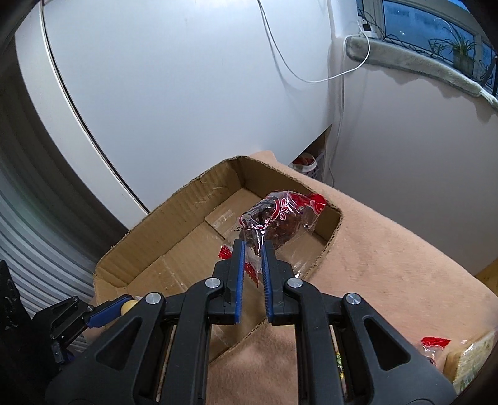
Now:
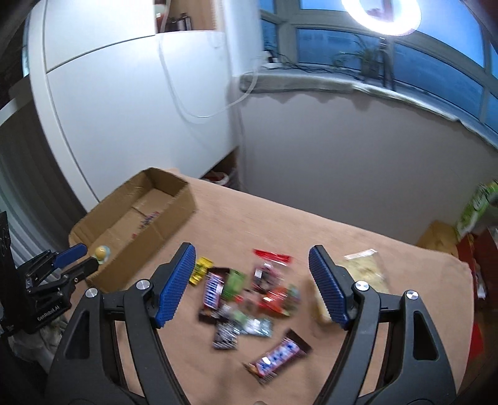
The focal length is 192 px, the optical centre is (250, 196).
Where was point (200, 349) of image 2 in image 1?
out of view
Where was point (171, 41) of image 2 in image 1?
out of view
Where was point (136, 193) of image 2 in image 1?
[211, 197]
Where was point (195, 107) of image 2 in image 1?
[297, 67]
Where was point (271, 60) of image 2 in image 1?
[367, 27]
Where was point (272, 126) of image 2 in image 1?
[382, 110]
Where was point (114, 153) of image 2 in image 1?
[172, 125]
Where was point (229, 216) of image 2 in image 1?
[382, 266]
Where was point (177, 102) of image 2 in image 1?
[275, 54]
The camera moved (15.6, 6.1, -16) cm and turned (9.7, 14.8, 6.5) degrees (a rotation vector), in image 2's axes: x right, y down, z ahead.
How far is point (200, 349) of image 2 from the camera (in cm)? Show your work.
In image 1: out of view, so can't triangulate
Depth ≈ 17.8 cm
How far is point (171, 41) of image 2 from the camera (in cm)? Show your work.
In image 1: out of view, so can't triangulate
Depth ≈ 37.7 cm
